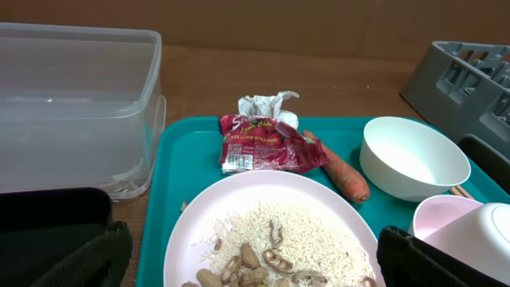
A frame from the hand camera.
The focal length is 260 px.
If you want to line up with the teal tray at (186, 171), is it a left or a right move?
Left.
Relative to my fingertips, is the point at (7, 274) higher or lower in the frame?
Lower.
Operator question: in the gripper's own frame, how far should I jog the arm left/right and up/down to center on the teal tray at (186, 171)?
Left: 8.0 cm, down: 8.8 cm.
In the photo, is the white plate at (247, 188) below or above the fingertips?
Above.
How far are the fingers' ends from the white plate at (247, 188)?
17.6 cm.
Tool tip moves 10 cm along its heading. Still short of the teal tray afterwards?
Yes.
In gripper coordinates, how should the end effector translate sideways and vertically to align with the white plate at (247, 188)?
Left: 0.9 cm, down: 8.9 cm.
